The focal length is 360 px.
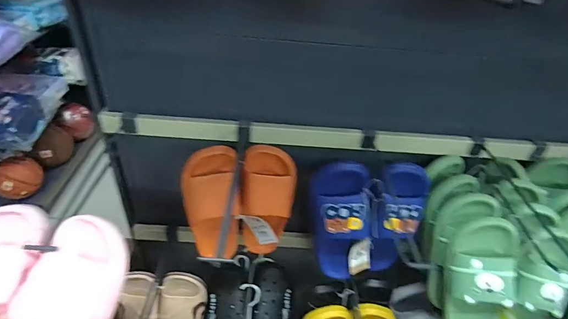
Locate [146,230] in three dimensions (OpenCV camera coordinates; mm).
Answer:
(-371, 191, 974)

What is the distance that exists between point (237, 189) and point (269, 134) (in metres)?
0.139

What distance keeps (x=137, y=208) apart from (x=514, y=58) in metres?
1.037

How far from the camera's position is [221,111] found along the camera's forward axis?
1148mm

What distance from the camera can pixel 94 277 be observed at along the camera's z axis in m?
0.461

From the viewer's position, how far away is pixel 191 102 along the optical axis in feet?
3.584

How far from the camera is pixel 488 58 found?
0.940 meters

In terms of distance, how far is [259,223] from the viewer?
726 mm

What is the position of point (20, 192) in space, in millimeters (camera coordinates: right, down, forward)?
(-1569, 197, 2168)

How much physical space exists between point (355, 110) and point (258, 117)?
0.322 meters

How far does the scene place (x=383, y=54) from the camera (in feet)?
3.594

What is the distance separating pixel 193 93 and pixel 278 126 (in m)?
0.425

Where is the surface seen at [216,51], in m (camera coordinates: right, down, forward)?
(-0.198, -0.323, 1.072)

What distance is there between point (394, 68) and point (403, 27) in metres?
0.116

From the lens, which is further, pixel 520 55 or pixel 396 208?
pixel 520 55

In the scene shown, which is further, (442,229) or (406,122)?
(406,122)

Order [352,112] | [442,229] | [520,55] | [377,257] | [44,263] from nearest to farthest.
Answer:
[44,263], [442,229], [377,257], [520,55], [352,112]

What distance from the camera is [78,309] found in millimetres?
443

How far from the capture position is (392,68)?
43.09 inches

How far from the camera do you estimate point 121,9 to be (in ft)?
2.369

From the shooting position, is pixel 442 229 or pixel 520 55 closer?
pixel 442 229

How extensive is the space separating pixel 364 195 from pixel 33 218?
0.528 meters

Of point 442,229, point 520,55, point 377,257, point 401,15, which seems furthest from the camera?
point 401,15
